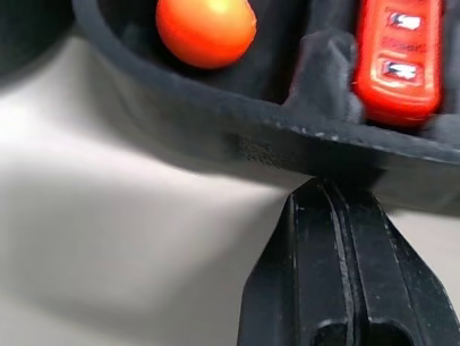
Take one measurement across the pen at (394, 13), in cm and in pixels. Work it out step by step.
Actual span ≈ 1.9 cm
Edges: (360, 13), (442, 13)
Span in the image = 442 − 360 = 82 px
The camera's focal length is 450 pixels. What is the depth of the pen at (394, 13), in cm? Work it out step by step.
Distance from the camera = focal length × actual span / span in the image = 450 × 1.9 / 82 = 10.4 cm
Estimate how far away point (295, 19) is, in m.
0.112
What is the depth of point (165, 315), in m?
0.087
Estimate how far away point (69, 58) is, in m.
0.104
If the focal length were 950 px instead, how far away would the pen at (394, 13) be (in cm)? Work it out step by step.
Distance from the camera = focal length × actual span / span in the image = 950 × 1.9 / 82 = 22.0 cm
